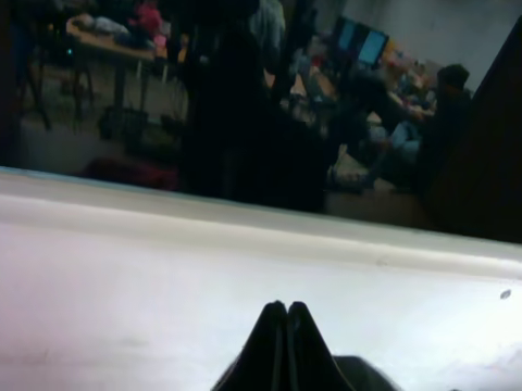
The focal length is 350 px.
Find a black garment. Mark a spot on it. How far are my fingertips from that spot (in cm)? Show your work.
Where the fingertips would meet: at (285, 321), depth ≈ 9.5 cm
Black garment: at (444, 130), depth ≈ 42.4 cm
Forward = object depth - fingertip depth = 42.4 - 9.5 = 32.9 cm
Right of the fingertips ≈ 18.8 cm
Down from the fingertips ≈ -11.3 cm
Distance = sqrt(forward^2 + right^2 + down^2) = sqrt(32.9^2 + 18.8^2 + (-11.3)^2) = 39.5 cm
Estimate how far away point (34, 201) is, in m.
0.344
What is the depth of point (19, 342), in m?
0.433
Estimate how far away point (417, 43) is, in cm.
37.0
